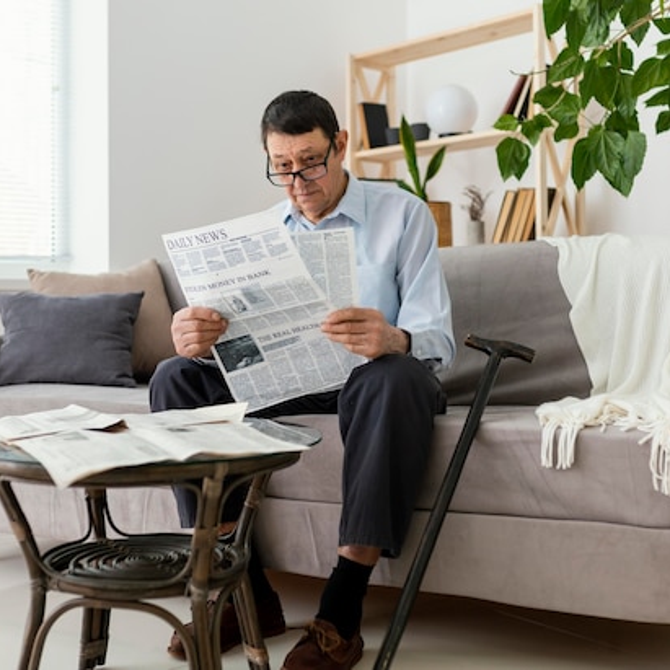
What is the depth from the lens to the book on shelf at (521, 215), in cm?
328.1
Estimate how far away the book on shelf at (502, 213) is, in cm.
334.8
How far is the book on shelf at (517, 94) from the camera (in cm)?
339.1
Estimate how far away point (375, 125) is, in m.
3.758
